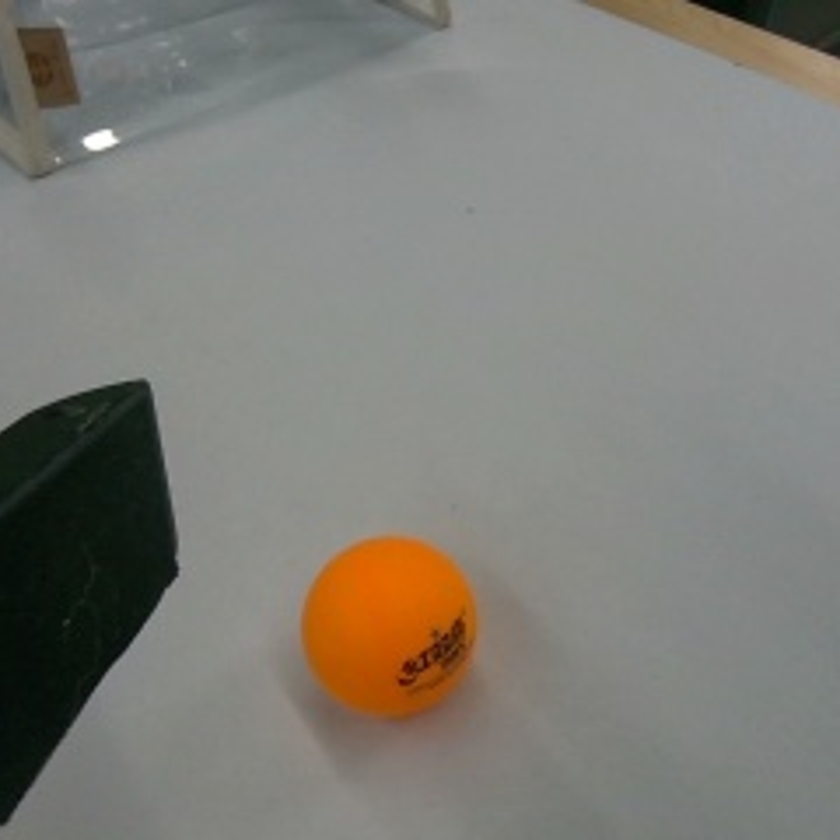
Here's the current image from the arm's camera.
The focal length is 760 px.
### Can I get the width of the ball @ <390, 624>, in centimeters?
3.9 centimeters.

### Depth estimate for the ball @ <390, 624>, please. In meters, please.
0.161 meters.

